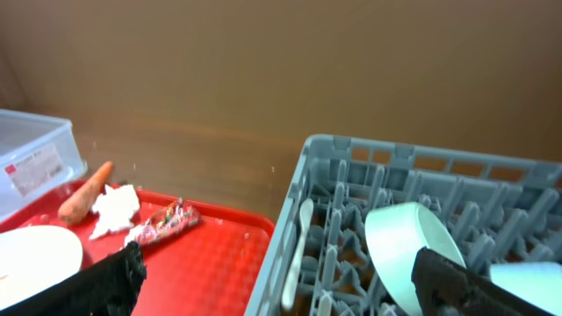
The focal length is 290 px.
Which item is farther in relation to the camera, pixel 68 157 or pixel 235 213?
pixel 68 157

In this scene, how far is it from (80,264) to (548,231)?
62.3cm

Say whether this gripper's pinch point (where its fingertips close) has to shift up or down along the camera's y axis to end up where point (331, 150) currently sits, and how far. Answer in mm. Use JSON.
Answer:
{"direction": "up", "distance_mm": 45}

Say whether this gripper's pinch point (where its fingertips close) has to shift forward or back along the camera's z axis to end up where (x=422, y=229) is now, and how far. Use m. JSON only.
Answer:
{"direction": "forward", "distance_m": 0.170}

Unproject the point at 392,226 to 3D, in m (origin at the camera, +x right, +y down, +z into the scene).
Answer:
(0.112, 0.069, 0.278)

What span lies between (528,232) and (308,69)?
0.44m

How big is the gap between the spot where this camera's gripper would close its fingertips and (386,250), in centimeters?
20.6

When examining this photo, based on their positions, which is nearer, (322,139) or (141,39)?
(322,139)

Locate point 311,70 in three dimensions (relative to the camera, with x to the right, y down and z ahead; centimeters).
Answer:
(6.6, -17.4, 57.3)

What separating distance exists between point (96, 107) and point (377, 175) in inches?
30.41

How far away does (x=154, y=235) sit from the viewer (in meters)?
0.41

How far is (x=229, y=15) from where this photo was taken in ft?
1.83

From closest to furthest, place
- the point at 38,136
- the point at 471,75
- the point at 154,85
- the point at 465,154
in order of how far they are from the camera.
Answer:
the point at 465,154, the point at 471,75, the point at 38,136, the point at 154,85

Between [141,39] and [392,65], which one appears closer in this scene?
[392,65]

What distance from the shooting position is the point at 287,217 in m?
0.32

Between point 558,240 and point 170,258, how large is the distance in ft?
1.59

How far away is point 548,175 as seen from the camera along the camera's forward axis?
397 mm

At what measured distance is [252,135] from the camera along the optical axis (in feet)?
2.20

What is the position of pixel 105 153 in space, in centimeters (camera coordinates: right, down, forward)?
(-37.2, -0.8, 61.0)

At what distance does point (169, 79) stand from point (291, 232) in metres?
0.51

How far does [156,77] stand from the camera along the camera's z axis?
0.68 meters

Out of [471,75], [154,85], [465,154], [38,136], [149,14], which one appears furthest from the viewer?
[154,85]

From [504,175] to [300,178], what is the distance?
0.31 metres

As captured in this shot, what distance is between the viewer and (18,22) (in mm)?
707

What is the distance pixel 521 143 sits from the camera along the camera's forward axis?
532 mm

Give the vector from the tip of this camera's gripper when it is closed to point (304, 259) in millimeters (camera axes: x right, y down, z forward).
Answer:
(32, 91, 254)

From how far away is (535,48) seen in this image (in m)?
0.45
